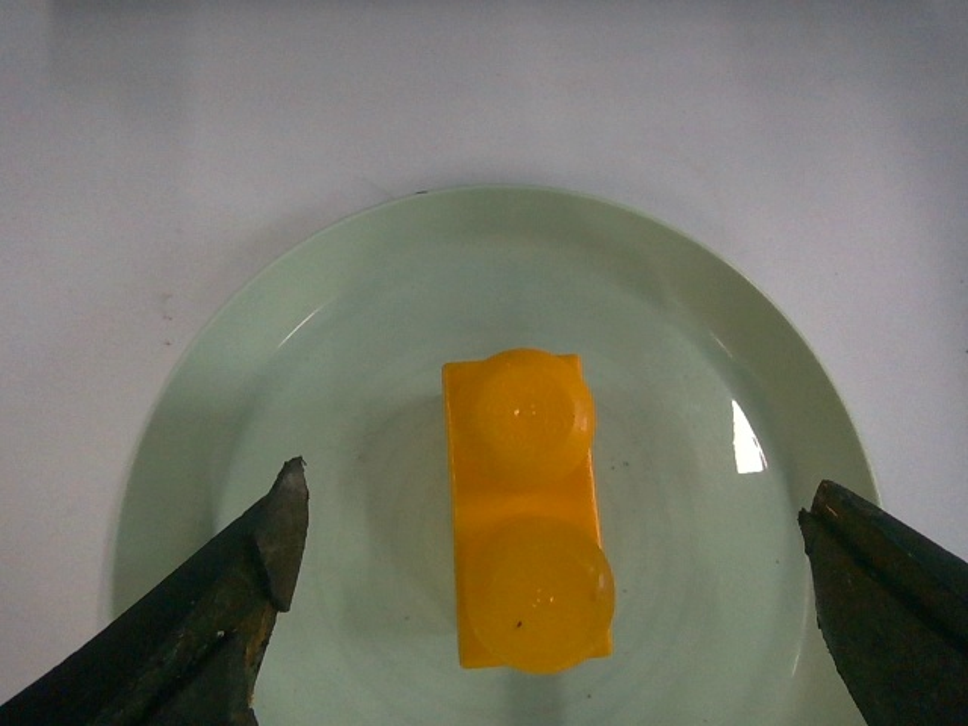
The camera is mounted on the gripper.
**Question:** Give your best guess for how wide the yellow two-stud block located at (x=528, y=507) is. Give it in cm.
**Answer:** 2.6 centimeters.

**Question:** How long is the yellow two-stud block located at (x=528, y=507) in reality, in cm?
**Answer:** 5.5 centimeters.

